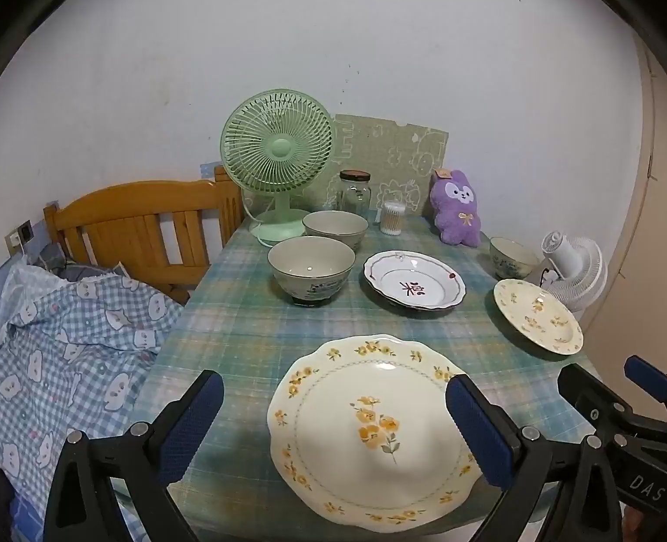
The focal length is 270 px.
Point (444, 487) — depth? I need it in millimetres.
That's 159 mm.
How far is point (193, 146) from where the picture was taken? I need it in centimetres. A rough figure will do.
I'd say 62 cm.
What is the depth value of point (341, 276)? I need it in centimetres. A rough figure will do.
About 35 cm.
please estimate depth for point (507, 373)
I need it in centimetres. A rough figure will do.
Estimated at 29 cm.
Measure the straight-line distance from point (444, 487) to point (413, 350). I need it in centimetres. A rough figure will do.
About 16 cm, straight-line.
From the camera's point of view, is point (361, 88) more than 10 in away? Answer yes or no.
yes
